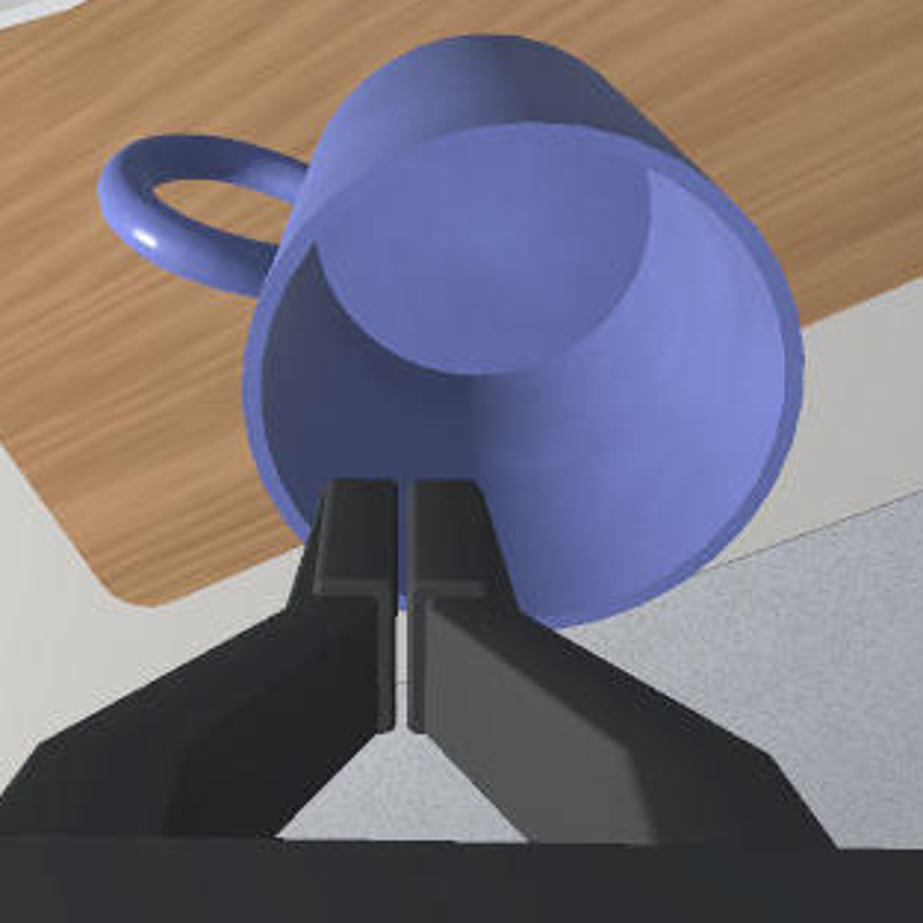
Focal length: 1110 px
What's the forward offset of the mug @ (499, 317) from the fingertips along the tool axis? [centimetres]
16.3
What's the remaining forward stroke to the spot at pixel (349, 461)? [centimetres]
9.0
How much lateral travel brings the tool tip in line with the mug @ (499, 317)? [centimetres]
right 2.5
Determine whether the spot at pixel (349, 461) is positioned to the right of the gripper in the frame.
No
